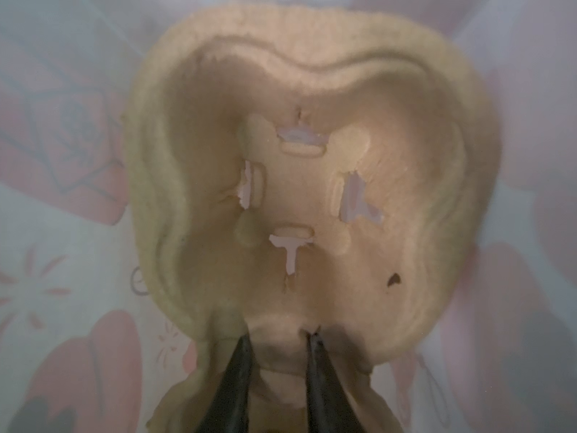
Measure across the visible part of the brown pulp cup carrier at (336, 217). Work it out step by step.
Actual size ≈ 10.9 cm
Edge pixels: (133, 219), (481, 217)
Size in pixels = √((481 - 133)² + (219 - 217)²) = 348 px
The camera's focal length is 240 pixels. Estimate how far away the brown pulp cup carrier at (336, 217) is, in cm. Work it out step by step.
Distance from the camera = focal length × actual size / size in pixels = 240 × 10.9 / 348 = 7.5 cm
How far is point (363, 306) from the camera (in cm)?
9.6
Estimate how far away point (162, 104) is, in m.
0.07
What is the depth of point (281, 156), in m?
0.11
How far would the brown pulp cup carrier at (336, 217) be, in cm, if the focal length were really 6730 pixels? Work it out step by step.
Distance from the camera = focal length × actual size / size in pixels = 6730 × 10.9 / 348 = 210.8 cm
